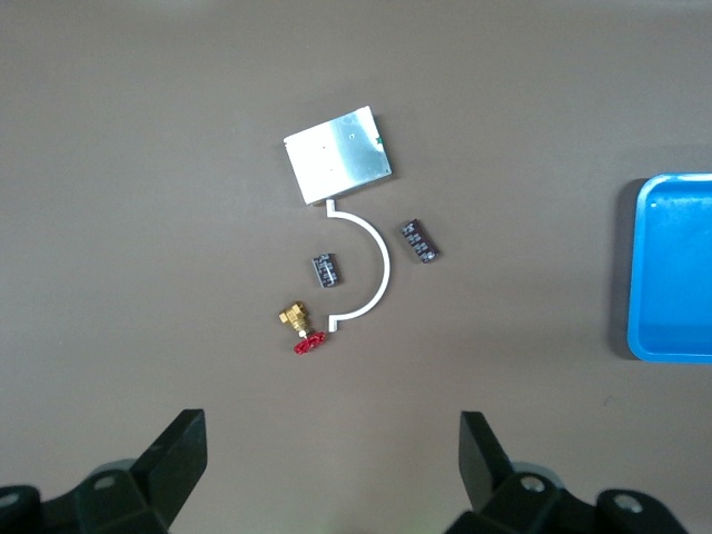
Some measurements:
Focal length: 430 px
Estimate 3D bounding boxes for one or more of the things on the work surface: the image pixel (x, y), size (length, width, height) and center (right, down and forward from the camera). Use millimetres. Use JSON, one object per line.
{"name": "brass valve", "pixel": [296, 315], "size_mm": [51, 39, 22], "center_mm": [-86, 80, 664]}

